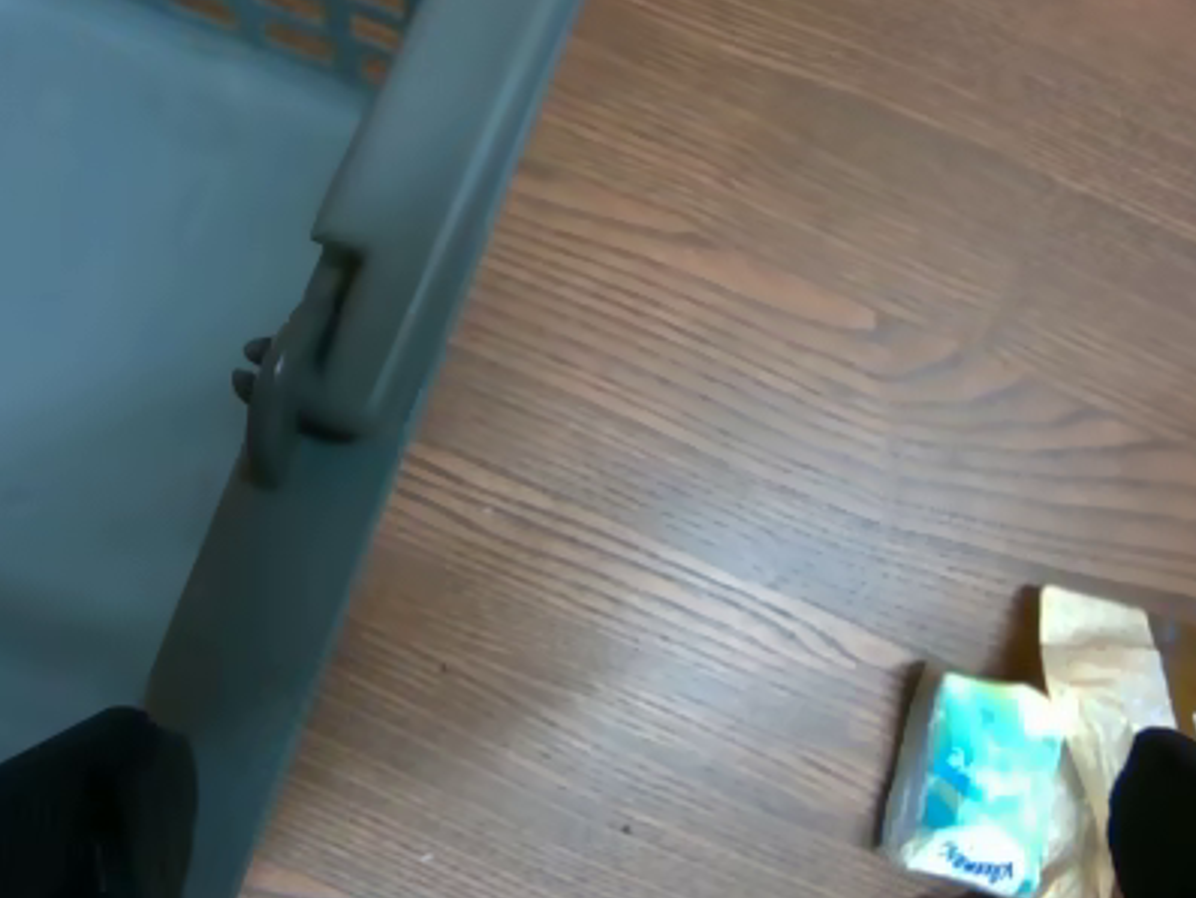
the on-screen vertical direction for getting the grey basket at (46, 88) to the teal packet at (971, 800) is down
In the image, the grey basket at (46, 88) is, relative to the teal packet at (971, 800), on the left.
